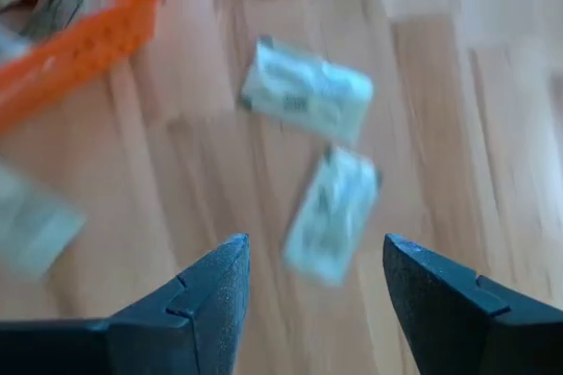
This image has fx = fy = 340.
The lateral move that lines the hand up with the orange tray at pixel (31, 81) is 3.8 inches to the left.
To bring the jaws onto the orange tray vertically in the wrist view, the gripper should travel 2.0 inches up.
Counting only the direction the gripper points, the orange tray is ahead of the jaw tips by 0.9 inches.
